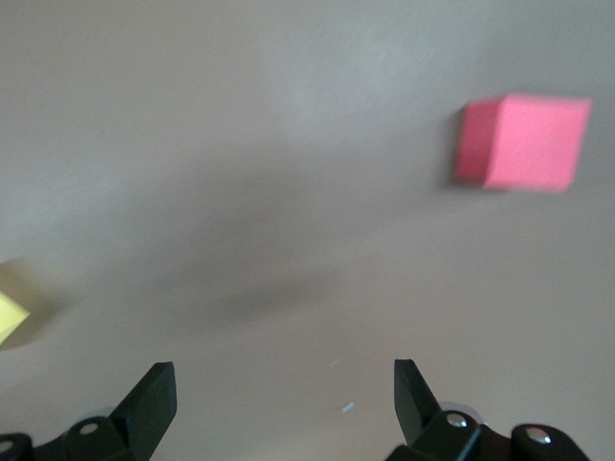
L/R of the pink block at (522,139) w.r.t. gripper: Right.
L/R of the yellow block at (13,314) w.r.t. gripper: Left.
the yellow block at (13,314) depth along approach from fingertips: 0.172 m.
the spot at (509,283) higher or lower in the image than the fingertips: Higher.
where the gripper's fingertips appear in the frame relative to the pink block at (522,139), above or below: Below.
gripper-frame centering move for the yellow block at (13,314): 0.258 m left / 0.036 m down.
